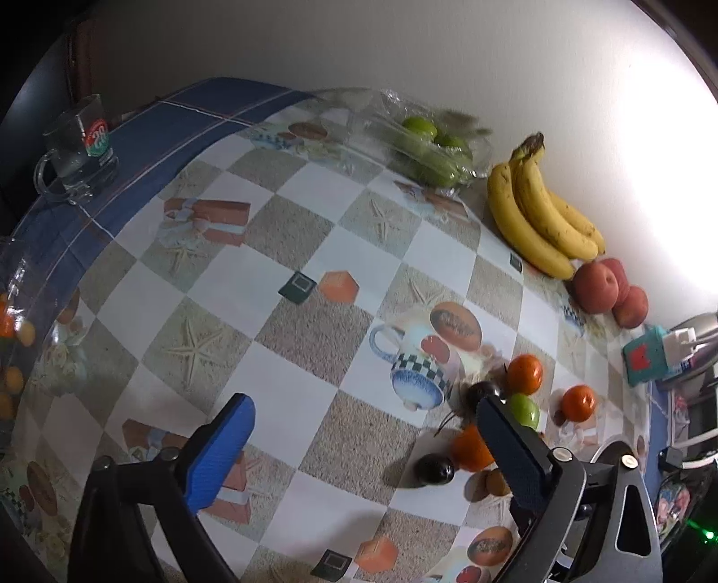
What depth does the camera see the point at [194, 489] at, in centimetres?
about 5.6 cm
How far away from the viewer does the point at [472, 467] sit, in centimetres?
about 15.8 cm
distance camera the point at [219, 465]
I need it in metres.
about 0.074 m
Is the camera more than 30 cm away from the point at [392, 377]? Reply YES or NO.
NO
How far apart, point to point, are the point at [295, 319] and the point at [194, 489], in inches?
about 5.7 in
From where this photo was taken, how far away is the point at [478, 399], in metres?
about 0.189 m
